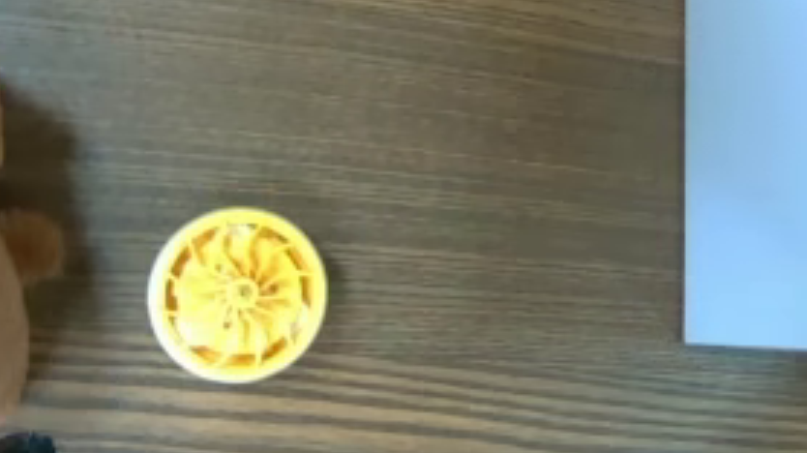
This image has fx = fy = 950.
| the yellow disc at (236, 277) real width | 5.0 cm |
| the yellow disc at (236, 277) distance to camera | 27.4 cm |
